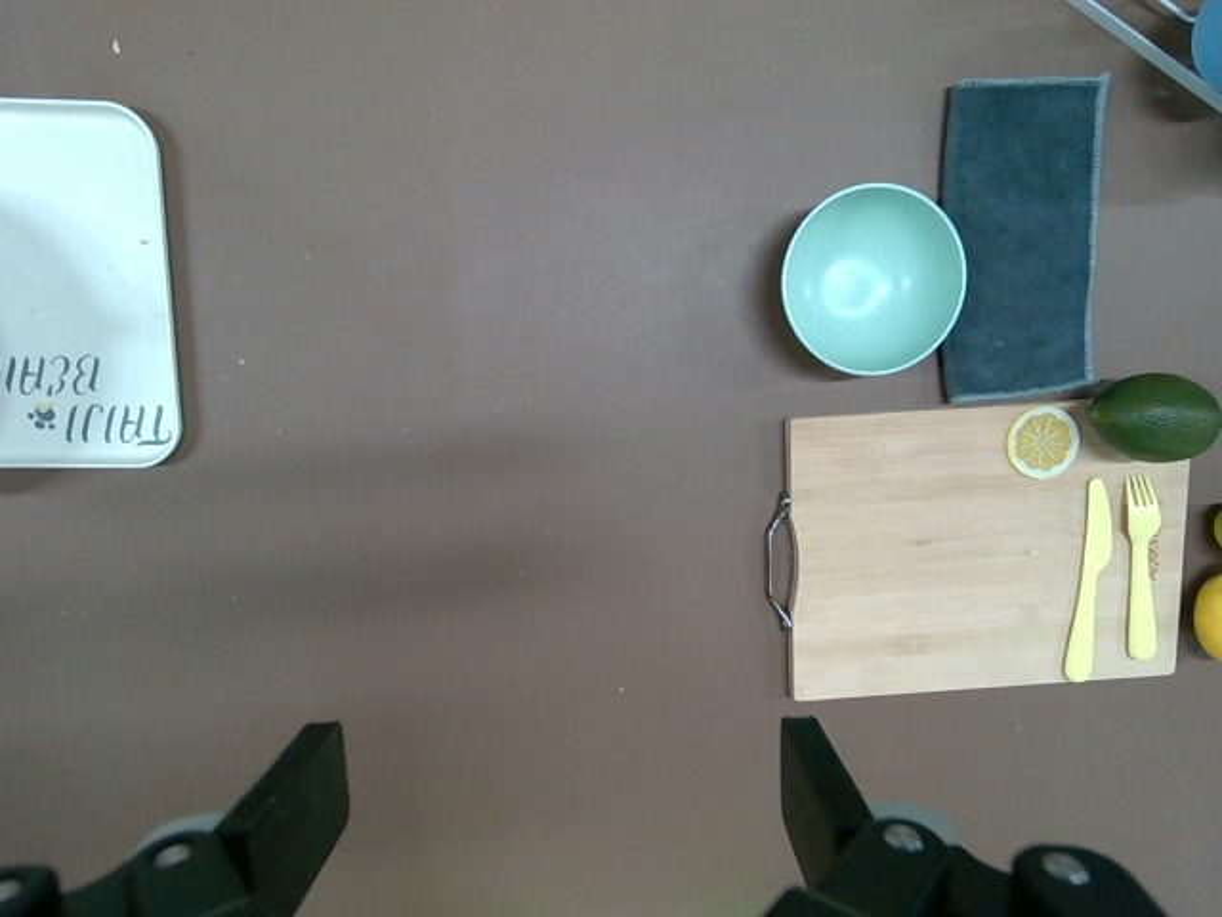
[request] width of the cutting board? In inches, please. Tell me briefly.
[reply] I'd say 12.7 in.
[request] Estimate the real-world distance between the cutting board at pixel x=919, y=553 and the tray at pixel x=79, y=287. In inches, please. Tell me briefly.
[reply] Straight line: 26.8 in.
